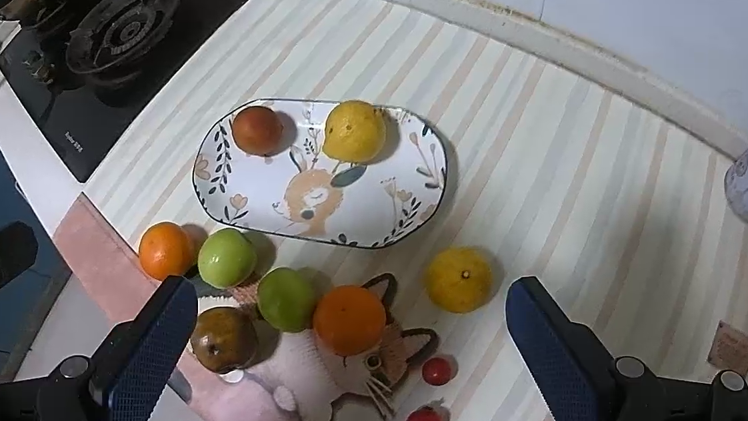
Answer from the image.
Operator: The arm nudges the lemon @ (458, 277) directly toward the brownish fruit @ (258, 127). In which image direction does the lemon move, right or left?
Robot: left
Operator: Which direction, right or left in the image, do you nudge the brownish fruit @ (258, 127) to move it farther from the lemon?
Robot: left
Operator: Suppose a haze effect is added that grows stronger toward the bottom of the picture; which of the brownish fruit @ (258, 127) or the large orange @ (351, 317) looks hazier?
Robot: the large orange
